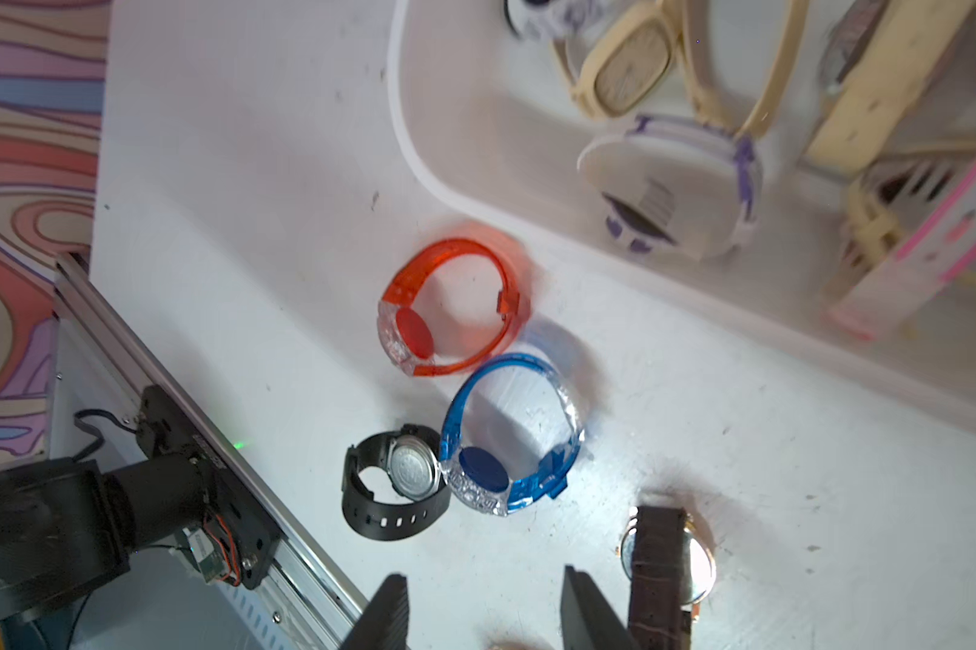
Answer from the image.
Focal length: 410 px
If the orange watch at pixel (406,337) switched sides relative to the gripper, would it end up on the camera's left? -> no
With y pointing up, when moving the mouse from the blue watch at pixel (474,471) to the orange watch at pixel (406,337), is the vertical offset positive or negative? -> positive
